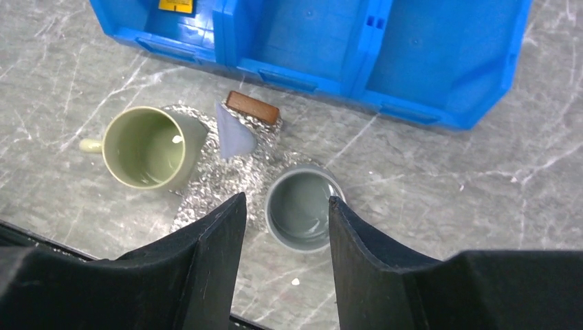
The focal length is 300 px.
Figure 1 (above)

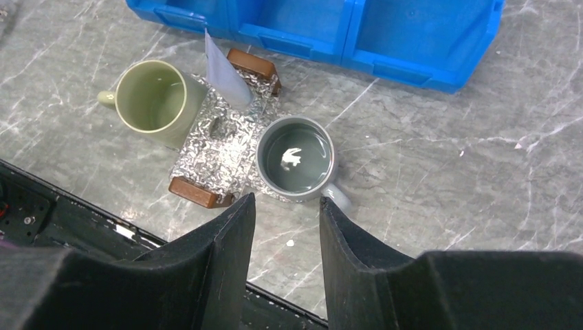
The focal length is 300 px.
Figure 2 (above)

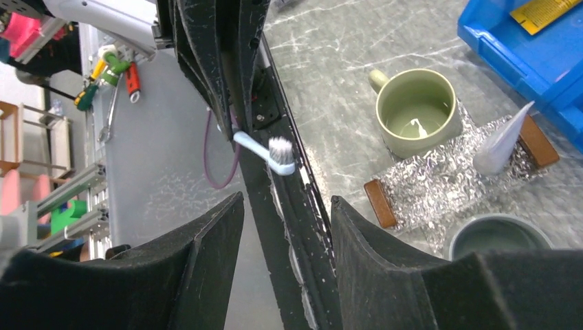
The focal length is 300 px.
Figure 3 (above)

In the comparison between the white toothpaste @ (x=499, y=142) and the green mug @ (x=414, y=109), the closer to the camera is the white toothpaste.
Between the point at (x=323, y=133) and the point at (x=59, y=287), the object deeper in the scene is the point at (x=323, y=133).
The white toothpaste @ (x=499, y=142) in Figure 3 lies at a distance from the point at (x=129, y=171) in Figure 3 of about 28 in.
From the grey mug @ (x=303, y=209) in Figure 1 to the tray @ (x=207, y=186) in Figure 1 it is 5 in.
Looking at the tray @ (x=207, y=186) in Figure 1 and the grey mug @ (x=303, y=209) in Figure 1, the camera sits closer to the tray.
